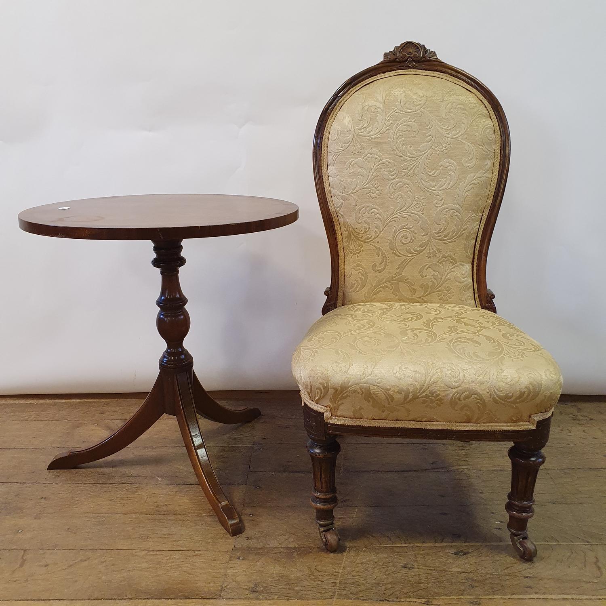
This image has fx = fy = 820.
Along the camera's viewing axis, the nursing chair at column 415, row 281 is 1.69 metres out.
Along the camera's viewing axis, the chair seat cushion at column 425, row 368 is 1.39 metres out.
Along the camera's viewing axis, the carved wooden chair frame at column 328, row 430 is 1.45 metres out.
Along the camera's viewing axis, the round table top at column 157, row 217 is 1.47 metres out.
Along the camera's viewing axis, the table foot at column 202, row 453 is 1.69 metres out.
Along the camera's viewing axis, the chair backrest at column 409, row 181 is 1.67 metres out.
